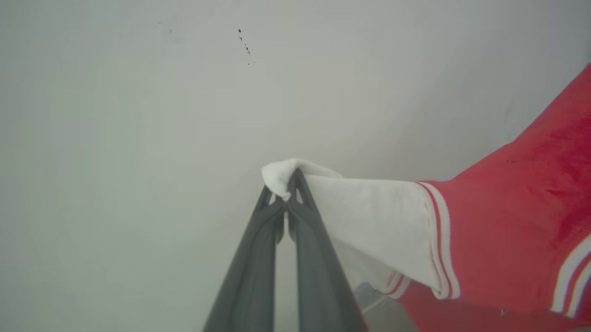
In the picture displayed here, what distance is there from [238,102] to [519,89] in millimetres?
659

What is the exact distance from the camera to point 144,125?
0.323 meters

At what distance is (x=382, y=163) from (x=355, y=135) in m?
0.092

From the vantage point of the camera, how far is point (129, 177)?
13.29 inches

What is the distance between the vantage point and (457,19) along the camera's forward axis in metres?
0.414

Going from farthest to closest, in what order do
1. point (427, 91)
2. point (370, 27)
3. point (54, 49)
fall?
point (427, 91), point (370, 27), point (54, 49)

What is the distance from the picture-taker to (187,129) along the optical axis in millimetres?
344

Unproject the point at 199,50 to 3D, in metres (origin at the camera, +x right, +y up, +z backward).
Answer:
(-0.135, 0.153, -0.315)

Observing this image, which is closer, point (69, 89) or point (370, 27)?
point (69, 89)

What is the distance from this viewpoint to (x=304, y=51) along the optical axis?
357 mm

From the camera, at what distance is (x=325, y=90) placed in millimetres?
390

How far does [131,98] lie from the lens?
308 mm

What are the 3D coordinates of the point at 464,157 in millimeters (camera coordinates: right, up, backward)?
(408, 2, -537)

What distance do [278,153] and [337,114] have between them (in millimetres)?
130

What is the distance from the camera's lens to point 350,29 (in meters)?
0.365

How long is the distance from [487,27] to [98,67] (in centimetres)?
68.4

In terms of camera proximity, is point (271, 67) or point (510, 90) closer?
point (271, 67)

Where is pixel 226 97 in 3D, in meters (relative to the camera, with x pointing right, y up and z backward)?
(-0.106, 0.095, -0.347)

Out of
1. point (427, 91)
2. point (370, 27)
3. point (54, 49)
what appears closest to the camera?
point (54, 49)

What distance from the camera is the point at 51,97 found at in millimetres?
281

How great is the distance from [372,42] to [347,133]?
0.526 ft

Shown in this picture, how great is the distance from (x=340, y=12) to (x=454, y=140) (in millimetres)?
385

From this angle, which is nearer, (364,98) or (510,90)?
(364,98)
